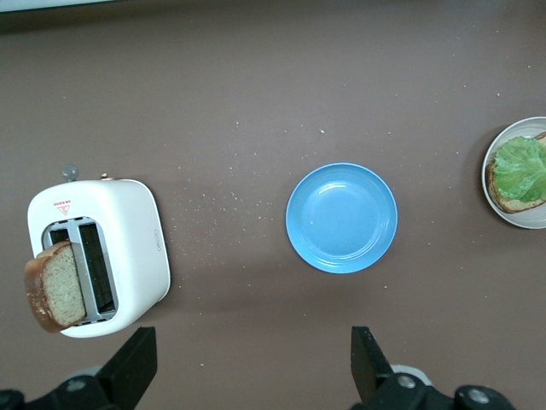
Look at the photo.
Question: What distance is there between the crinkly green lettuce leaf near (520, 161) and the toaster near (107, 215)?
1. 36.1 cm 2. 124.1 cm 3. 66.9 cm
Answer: 3.

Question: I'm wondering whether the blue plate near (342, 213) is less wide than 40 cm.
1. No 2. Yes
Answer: 2.

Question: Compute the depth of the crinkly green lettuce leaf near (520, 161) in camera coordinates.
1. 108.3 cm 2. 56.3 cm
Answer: 2.

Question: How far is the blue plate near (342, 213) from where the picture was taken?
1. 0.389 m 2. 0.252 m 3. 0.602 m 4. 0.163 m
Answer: 3.

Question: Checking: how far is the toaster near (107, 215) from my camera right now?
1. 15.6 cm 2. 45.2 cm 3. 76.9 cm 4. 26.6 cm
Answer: 2.

